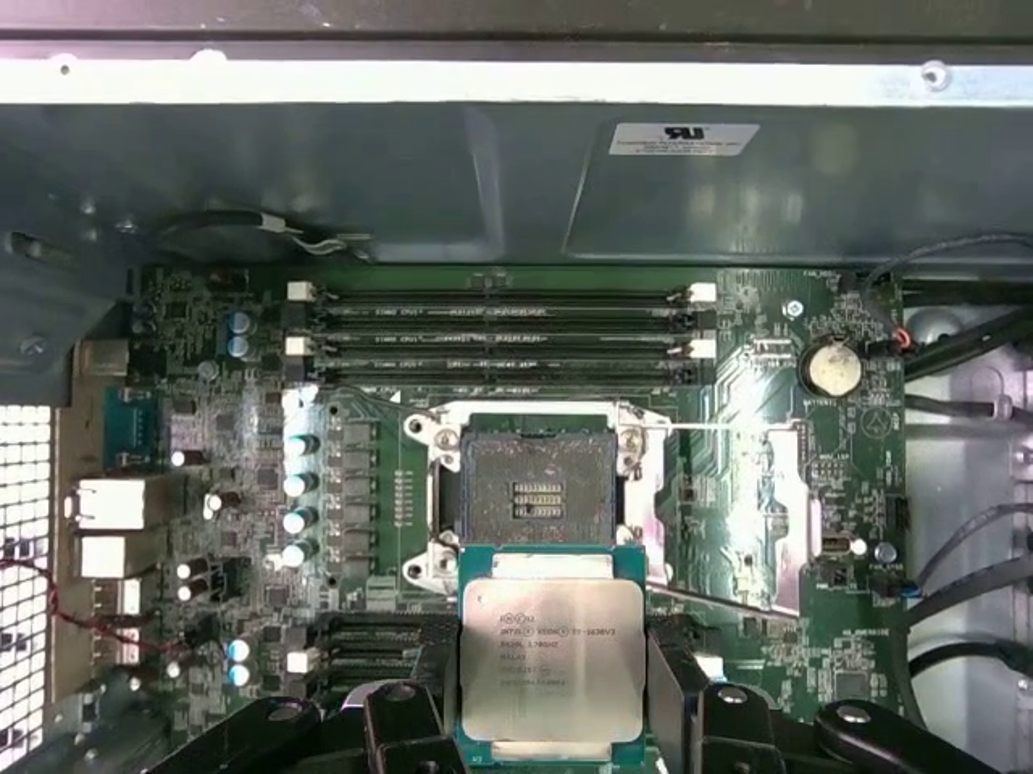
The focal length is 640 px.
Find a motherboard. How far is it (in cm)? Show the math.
Pixel: (349, 423)
Edges: (183, 503), (904, 477)
Size in pixels = √((904 - 183)² + (503 - 477)²) = 721 px
Physical size ≈ 28.0 cm
Depth = focal length × physical size / size in pixels = 640 × 28.0 / 721 = 24.9 cm
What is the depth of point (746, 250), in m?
0.232
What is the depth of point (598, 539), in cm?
24.3
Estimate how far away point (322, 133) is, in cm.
13.7
